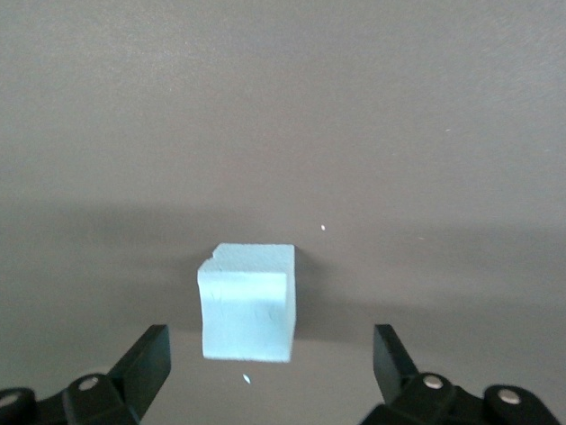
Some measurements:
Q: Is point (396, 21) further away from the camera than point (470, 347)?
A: No
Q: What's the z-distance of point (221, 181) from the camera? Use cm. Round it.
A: Around 26 cm
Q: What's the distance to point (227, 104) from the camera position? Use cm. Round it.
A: Around 25 cm
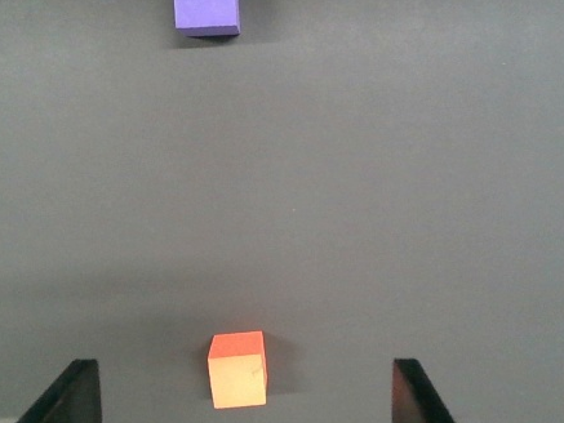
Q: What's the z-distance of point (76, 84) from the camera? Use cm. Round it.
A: Around 56 cm
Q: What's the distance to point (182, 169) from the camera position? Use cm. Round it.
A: Around 58 cm
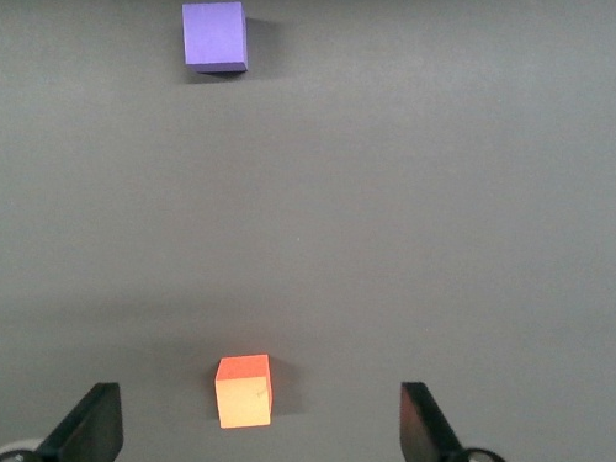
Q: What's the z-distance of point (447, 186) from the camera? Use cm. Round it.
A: Around 59 cm
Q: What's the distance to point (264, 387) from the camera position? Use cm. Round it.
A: Around 56 cm
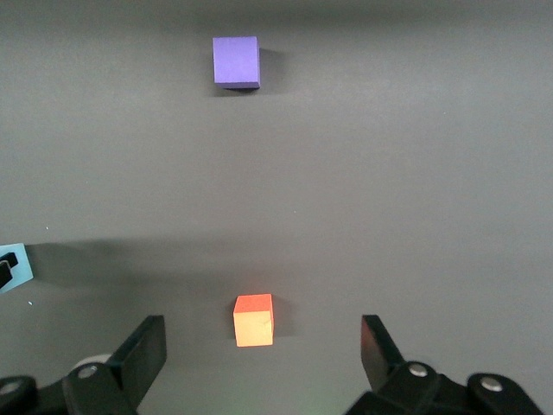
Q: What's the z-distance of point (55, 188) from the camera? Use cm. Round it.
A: Around 56 cm
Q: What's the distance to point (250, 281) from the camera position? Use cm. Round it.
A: Around 60 cm
